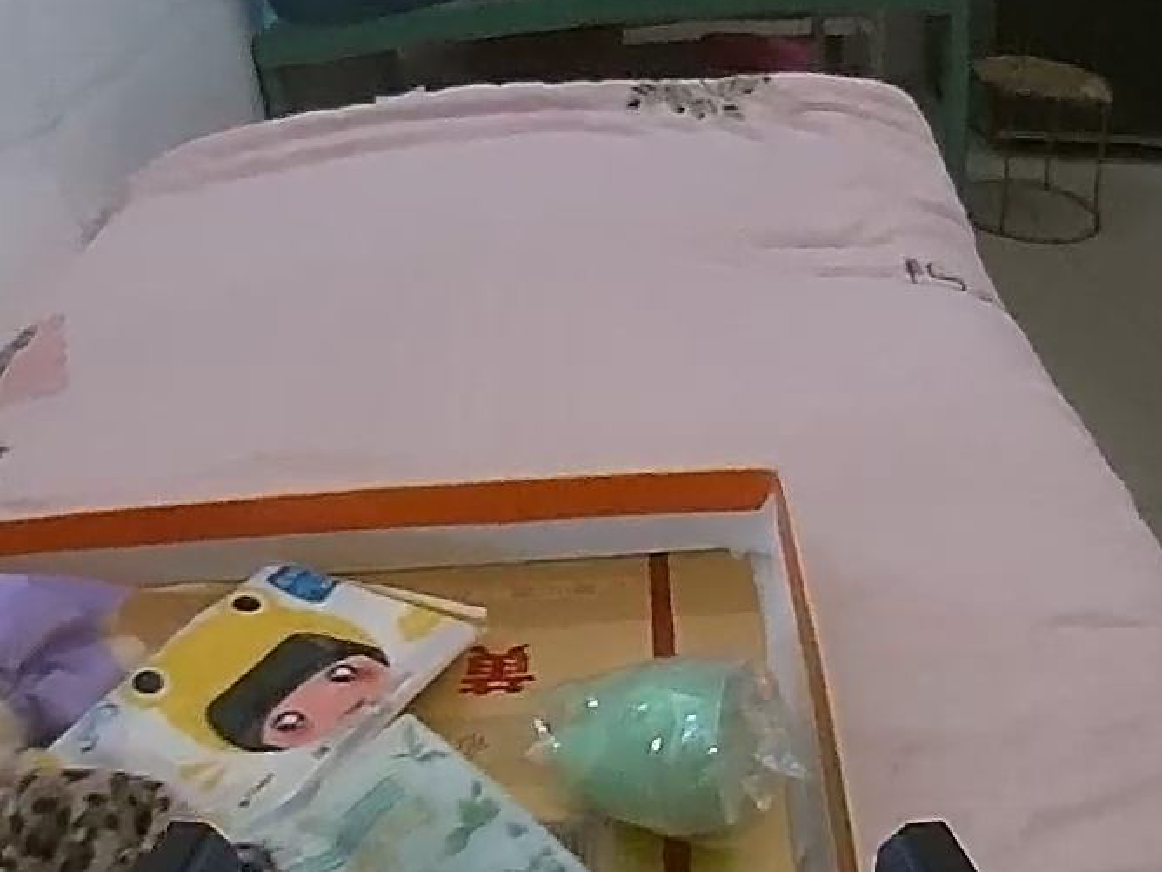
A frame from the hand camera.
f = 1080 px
distance camera to the mint-green wrapped sponge = 22.7 cm
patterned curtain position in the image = patterned curtain not found
